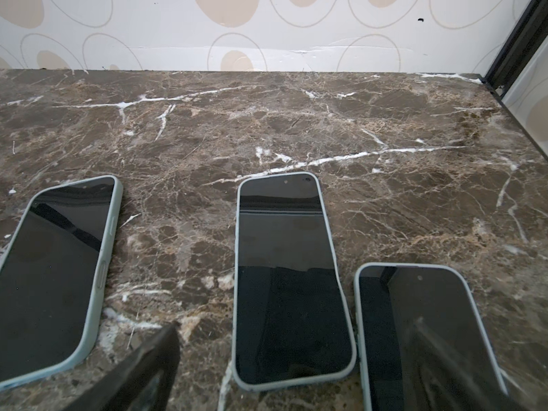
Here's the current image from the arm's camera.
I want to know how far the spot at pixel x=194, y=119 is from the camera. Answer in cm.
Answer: Looks like 29.7 cm.
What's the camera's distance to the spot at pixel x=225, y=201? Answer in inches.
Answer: 8.6 in from the camera.
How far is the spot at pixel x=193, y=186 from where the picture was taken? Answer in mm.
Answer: That's 233 mm.
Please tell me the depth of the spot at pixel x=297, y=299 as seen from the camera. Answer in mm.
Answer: Its depth is about 153 mm.
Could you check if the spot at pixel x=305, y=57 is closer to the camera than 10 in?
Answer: nope
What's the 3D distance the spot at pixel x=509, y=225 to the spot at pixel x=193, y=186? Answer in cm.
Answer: Roughly 28.3 cm.
